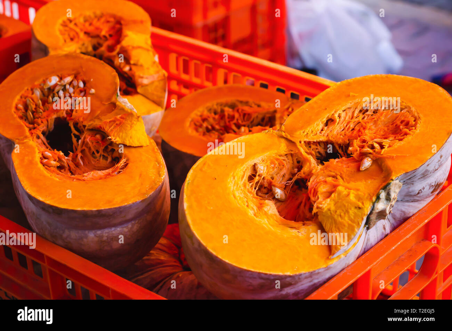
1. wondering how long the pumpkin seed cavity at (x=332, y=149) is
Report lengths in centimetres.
20.6 centimetres
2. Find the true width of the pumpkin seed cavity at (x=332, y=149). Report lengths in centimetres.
11.1 centimetres
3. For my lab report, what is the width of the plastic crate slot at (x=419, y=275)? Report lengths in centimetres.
4.6 centimetres
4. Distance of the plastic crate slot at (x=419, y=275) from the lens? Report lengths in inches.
35.2 inches
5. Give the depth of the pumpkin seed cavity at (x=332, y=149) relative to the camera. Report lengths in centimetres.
89.4 centimetres
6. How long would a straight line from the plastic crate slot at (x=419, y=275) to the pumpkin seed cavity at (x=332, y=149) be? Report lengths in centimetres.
17.2 centimetres
